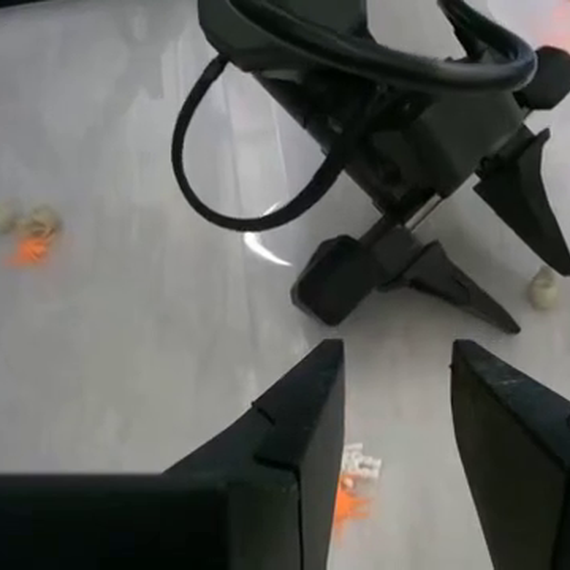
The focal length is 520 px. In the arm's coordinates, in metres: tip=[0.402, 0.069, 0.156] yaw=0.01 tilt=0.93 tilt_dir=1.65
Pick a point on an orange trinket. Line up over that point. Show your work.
Orange trinket: pixel (355, 474)
Going straight down, the gripper lands at: (413, 501)
Offset right in the picture ~ -0.027 m
Offset up in the picture ~ 0.011 m
Picture right, in the arm's axes = (cos(yaw), sin(yaw)) = (cos(0.01), sin(0.01)) = (1.000, 0.010)
Picture up, in the arm's axes = (-sin(yaw), cos(yaw)) = (-0.010, 1.000)
Move = offset right * picture right + offset up * picture up = -0.027 * (1.000, 0.010) + 0.011 * (-0.010, 1.000) = (-0.027, 0.011) m
New position = tip + move = (0.402, 0.069) + (-0.027, 0.011) = (0.375, 0.080) m
Length of the move = sqrt((-0.027)**2 + 0.011**2) = 0.029 m
Lined up before the move (within 0.02 m)? 0.029 >= 0.02, so no
